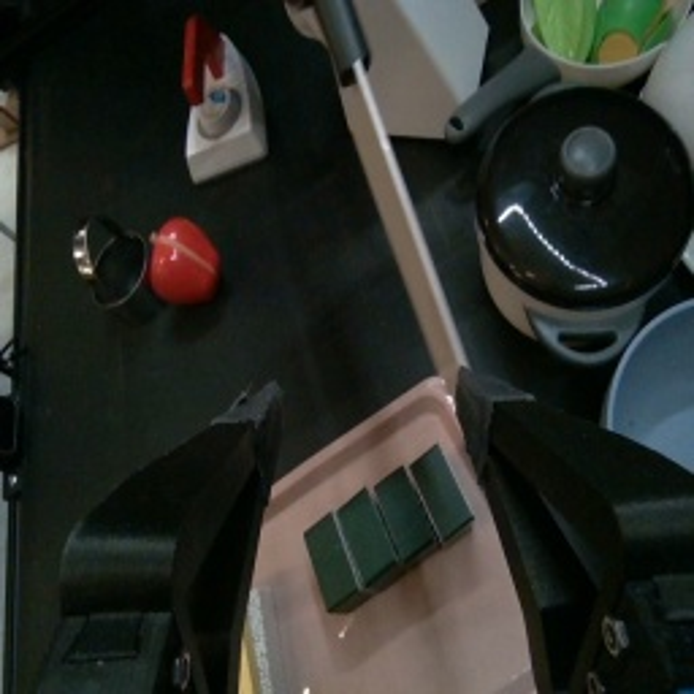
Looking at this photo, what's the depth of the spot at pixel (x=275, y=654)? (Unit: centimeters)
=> 25.9 centimeters
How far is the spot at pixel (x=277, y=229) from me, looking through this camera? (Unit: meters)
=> 0.386 meters
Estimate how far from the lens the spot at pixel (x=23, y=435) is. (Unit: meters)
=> 0.392 meters
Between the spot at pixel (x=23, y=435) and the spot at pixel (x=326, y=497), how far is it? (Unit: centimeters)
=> 30.5 centimeters
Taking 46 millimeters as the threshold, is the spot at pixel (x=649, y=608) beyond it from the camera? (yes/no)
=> Yes
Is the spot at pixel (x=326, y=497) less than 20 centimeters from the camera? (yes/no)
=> No
